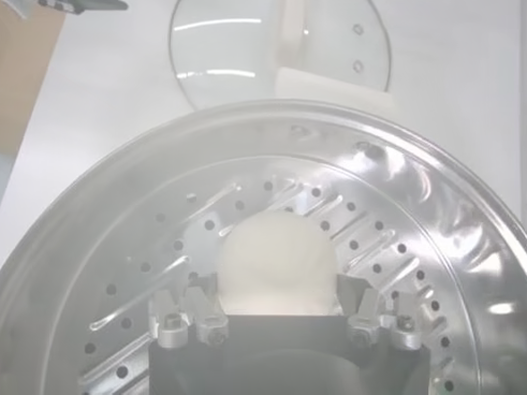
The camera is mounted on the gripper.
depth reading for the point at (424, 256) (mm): 251
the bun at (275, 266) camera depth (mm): 222
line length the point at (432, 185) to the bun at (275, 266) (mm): 107
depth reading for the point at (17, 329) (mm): 171
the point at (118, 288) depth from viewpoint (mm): 225
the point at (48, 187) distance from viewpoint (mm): 374
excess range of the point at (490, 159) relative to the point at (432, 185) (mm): 243
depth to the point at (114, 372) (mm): 214
